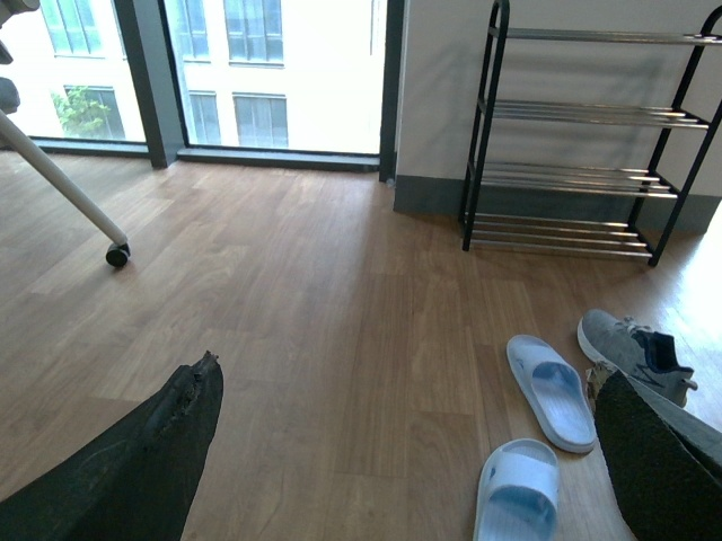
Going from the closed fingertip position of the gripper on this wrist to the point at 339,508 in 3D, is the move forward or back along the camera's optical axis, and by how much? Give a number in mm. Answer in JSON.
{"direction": "forward", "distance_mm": 492}

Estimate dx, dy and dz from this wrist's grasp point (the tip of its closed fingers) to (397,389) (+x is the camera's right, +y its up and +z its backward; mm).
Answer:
(54, -173, -665)

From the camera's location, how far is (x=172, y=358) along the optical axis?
0.824 m

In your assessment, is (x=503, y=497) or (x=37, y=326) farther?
(x=37, y=326)

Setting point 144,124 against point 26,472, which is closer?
point 26,472

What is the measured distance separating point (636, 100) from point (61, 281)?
146.6cm

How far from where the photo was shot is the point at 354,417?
717 millimetres

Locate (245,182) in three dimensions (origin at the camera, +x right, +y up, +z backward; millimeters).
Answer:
(-411, 333, -1604)

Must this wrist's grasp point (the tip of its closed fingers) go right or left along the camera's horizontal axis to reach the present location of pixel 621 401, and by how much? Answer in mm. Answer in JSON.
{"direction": "right", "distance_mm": 41}

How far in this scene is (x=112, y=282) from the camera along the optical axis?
40.90 inches

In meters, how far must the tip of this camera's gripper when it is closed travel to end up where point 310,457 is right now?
0.612

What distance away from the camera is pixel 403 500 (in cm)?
60.4

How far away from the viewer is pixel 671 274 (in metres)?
1.077

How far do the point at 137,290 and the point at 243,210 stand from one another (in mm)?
476

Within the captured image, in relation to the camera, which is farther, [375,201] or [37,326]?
[375,201]

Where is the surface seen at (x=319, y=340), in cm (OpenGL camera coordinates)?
(-7.9, -12.6, -86.9)

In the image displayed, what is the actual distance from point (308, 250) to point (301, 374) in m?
0.452

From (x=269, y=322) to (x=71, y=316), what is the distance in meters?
0.414

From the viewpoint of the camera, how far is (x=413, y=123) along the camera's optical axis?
1.254 m

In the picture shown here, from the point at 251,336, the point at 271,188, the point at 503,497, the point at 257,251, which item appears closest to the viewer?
the point at 503,497

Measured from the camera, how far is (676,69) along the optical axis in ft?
3.525

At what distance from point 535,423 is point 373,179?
1.104 metres

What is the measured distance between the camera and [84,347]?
840 mm

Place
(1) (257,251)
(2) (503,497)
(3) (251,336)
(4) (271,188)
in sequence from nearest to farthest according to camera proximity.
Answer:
1. (2) (503,497)
2. (3) (251,336)
3. (1) (257,251)
4. (4) (271,188)

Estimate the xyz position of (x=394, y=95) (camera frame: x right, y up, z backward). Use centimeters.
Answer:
(10.8, 58.5, -145.8)

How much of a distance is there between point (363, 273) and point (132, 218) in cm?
76.2

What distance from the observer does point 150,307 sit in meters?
0.956
